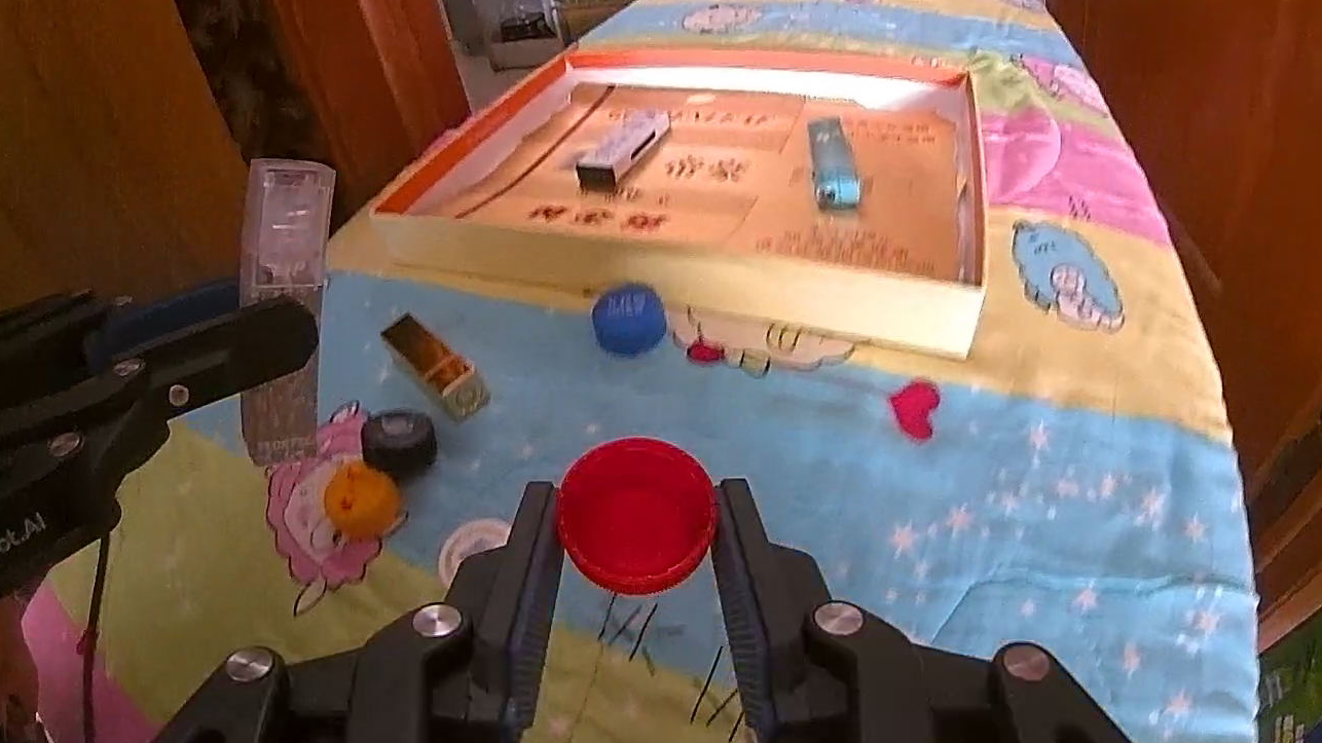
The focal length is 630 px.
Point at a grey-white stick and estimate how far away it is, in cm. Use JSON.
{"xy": [621, 151], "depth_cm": 35.4}
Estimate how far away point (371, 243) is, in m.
0.359
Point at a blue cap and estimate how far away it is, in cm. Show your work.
Position in the image: (629, 320)
Opposite edges: (594, 331), (664, 309)
Span in the image = √((664 - 594)² + (331 - 309)²) = 73 px
True span ≈ 3.0 cm
Depth = focal length × true span / span in the image = 630 × 3.0 / 73 = 25.9 cm
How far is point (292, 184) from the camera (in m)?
0.136
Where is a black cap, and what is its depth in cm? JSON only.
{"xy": [400, 439], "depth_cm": 22.2}
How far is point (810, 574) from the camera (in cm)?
9.2
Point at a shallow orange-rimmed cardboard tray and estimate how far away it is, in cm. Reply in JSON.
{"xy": [699, 292], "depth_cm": 26.1}
